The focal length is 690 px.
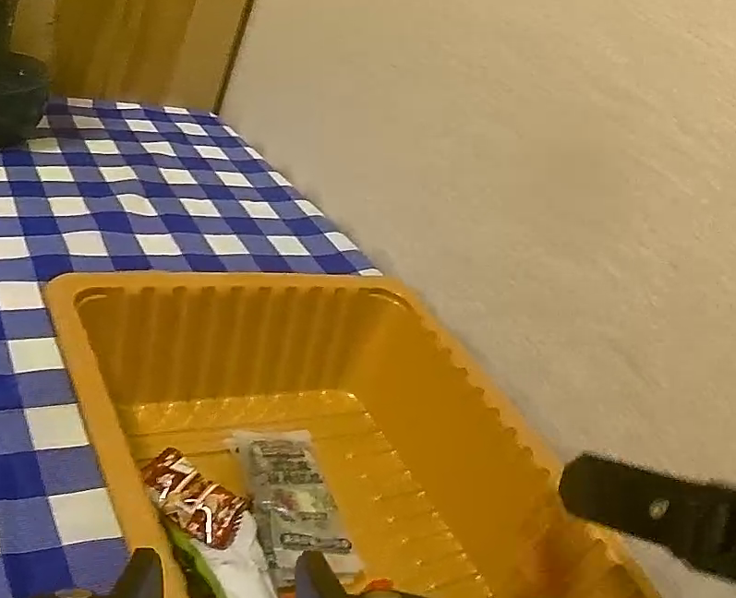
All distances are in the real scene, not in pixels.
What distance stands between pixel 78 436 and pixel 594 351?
0.999 feet

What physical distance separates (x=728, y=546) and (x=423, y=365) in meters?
0.25

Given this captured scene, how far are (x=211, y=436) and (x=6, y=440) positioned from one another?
103mm

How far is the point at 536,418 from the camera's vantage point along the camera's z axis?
1.480 ft

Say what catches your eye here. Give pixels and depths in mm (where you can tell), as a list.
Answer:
- cream wall (573, 184): 427 mm
- orange tray (103, 358)
- red-and-brown packet (194, 500): 280 mm
- grey packet (296, 496): 294 mm

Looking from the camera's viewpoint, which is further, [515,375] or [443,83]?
[443,83]

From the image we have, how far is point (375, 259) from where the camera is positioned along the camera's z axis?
0.57 metres

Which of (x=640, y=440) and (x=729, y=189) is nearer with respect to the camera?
(x=729, y=189)

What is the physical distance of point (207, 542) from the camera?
0.889ft

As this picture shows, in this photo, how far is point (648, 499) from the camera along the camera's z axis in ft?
0.54

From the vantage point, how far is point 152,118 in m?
0.67

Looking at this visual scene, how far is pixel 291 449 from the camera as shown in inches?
12.52

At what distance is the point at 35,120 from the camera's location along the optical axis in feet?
1.72

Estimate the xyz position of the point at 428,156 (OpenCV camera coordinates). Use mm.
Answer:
(48, -109, 521)

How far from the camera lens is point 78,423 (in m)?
0.31

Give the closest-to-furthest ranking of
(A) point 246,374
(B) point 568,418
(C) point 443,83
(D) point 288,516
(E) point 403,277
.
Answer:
(D) point 288,516 → (A) point 246,374 → (B) point 568,418 → (C) point 443,83 → (E) point 403,277

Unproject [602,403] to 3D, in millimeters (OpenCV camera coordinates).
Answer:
(149, 61, 413)

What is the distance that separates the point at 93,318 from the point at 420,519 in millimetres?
193
